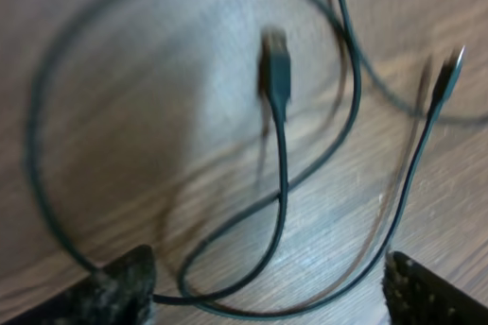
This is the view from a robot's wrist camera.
Q1. Estimate the actual length of the small plug at pixel x=276, y=79.
A1. The length of the small plug at pixel x=276, y=79 is about 4.6cm.

Q2. what depth is the small plug at pixel x=276, y=79 at
A2. The small plug at pixel x=276, y=79 appears at a camera distance of 16.0cm.

